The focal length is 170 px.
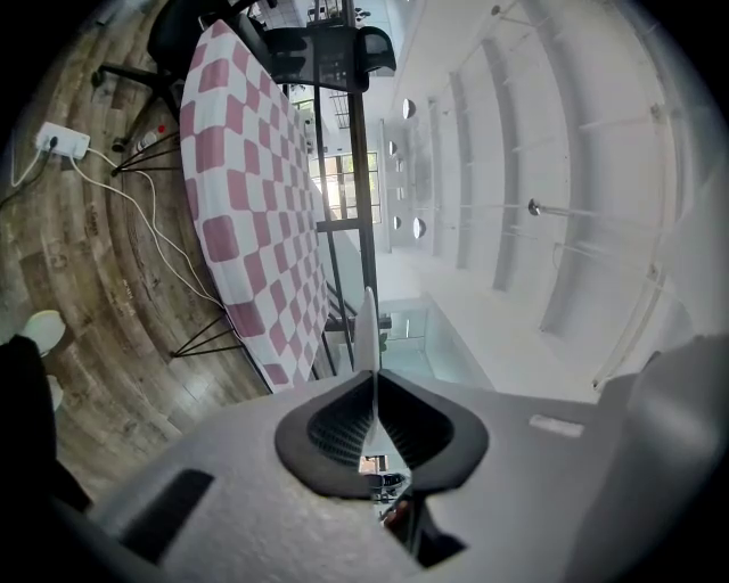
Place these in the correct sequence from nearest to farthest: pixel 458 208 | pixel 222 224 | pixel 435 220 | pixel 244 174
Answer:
pixel 222 224 → pixel 244 174 → pixel 458 208 → pixel 435 220

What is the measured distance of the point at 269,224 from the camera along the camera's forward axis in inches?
17.30

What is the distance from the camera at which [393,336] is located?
5179mm

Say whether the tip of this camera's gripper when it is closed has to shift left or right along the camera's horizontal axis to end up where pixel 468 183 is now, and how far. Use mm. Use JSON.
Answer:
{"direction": "right", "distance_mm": 2844}

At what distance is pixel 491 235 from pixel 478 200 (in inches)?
40.87

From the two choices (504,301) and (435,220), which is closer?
(504,301)

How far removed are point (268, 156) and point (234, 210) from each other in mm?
259

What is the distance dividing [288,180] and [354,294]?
99.31 inches

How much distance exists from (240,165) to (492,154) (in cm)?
493.1

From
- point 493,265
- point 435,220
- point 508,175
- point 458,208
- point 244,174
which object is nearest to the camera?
point 244,174

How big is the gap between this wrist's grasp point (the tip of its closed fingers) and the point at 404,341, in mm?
5277

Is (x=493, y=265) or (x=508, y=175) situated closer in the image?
(x=508, y=175)

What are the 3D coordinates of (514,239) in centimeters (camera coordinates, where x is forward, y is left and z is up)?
(295.1, -318.3, 110.6)

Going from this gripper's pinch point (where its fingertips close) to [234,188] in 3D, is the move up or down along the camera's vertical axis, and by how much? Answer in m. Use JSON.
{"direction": "up", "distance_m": 0.274}

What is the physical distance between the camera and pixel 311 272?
2.604 feet

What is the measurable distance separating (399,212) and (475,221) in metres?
3.655

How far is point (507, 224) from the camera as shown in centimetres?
296.4

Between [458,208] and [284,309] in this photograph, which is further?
[458,208]

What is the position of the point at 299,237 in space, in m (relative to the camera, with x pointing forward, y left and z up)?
(0.660, 0.273, 0.219)

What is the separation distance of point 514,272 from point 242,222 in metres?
4.490

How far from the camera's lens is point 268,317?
414mm

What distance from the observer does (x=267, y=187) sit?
0.415 meters

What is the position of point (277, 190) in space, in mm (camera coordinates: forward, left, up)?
(477, 288, 326)

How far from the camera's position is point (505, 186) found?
8.637 feet

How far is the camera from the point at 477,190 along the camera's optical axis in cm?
368.8

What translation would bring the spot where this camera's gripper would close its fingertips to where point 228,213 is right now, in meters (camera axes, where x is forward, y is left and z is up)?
(0.168, 0.287, 0.211)

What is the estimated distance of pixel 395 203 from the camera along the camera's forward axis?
22.343 ft
